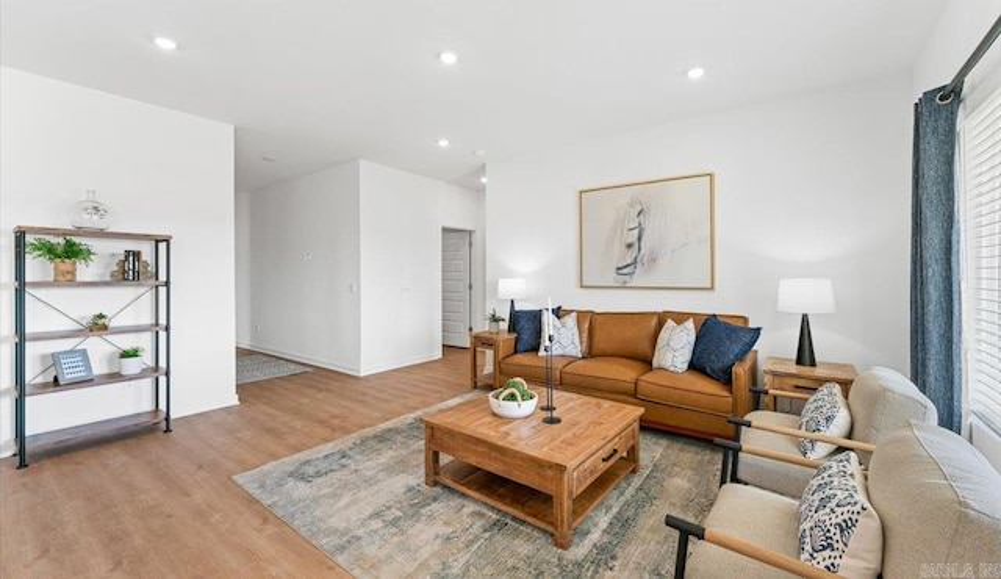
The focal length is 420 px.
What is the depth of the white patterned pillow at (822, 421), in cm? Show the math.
Endpoints: (825, 383), (825, 457)
Actual size: about 35.2 cm
Size in the image = 457 - 383 = 74 px
Depth = focal length * actual size / size in the image = 420 * 35.2 / 74 = 199.8 cm
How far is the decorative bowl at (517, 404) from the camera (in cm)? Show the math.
Endpoints: (489, 403), (538, 403)
Actual size: about 28.5 cm
Size in the image = 538 - 489 = 49 px
Depth = focal length * actual size / size in the image = 420 * 28.5 / 49 = 244.3 cm
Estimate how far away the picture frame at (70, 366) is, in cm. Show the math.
Endpoints: (54, 369), (91, 363)
Actual size: about 27.4 cm
Size in the image = sqrt((91 - 54)^2 + (369 - 363)^2) = 37 px
Depth = focal length * actual size / size in the image = 420 * 27.4 / 37 = 311.0 cm
